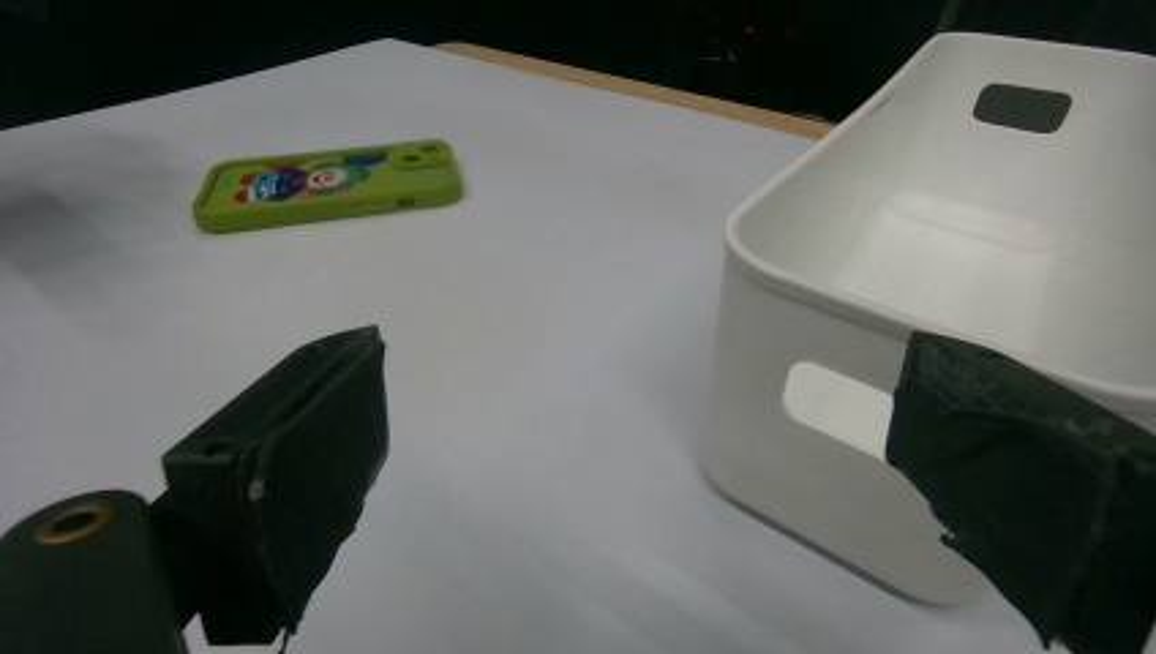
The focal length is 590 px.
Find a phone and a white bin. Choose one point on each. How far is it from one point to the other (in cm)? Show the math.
Phone: at (303, 186), depth ~ 35.5 cm
White bin: at (952, 224), depth ~ 33.3 cm
Gap across the image ~ 37.8 cm
Depth gap = 35.5 - 33.3 = 2.2 cm
Total distance = sqrt(gap across the image**2 + depth gap**2) = sqrt(37.8**2 + 2.2**2) = 37.9 cm
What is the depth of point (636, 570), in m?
0.178
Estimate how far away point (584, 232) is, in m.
0.332
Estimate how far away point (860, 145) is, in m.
0.232
